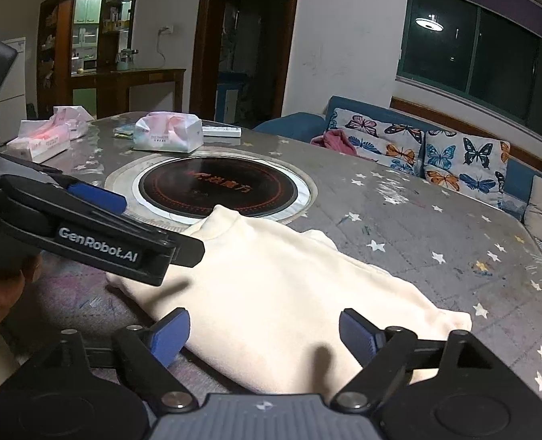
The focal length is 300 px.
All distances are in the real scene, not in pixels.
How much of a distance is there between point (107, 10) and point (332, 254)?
3743 millimetres

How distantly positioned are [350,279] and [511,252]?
0.374 m

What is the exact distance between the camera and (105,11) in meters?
2.367

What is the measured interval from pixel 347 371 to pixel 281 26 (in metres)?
4.261

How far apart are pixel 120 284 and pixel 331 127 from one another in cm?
185.9

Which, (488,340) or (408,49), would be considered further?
(408,49)

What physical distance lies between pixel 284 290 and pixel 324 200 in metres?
0.234

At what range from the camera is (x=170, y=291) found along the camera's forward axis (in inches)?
7.90

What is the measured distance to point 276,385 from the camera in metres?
0.150

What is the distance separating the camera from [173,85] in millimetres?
2396

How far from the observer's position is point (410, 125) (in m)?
1.746

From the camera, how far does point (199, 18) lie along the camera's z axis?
2082 millimetres

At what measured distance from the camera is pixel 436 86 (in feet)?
7.305

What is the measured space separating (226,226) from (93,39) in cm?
511.0

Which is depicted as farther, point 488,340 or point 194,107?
point 194,107

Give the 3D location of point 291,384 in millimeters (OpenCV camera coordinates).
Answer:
(12, 93, 150)

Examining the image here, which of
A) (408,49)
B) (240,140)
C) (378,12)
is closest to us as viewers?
(240,140)

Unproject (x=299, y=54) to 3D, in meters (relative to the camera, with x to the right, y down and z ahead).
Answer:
(0.213, -1.237, 1.970)

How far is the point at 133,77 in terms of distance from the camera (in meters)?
1.896

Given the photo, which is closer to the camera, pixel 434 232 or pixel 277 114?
pixel 434 232

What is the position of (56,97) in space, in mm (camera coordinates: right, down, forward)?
(-2919, -1755, 3061)

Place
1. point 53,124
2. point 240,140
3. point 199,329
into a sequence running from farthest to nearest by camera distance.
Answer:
point 240,140, point 53,124, point 199,329

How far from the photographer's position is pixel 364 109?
184.6 cm
